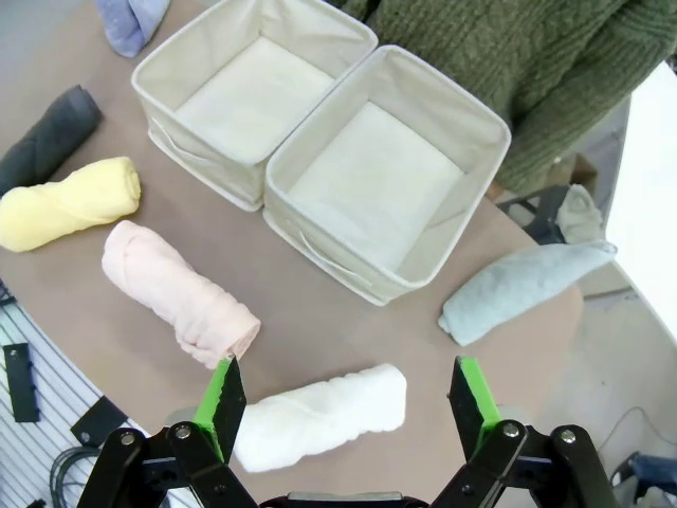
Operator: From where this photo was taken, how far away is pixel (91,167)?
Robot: 41.4cm.
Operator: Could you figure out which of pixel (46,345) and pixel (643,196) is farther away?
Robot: Pixel (643,196).
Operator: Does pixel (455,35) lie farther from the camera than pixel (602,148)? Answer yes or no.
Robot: No.
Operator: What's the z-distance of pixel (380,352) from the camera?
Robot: 52.3cm.
